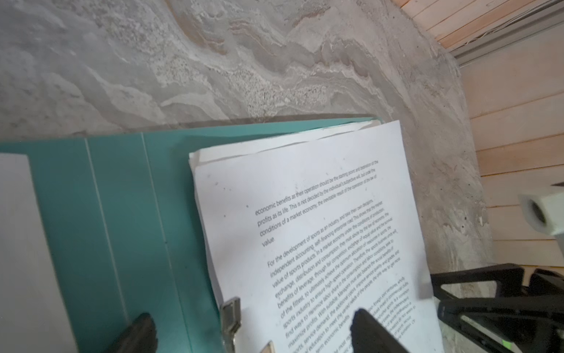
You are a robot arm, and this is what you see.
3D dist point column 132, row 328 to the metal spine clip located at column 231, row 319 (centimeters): 4.3
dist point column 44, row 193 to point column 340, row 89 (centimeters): 21.3
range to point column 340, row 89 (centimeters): 22.4
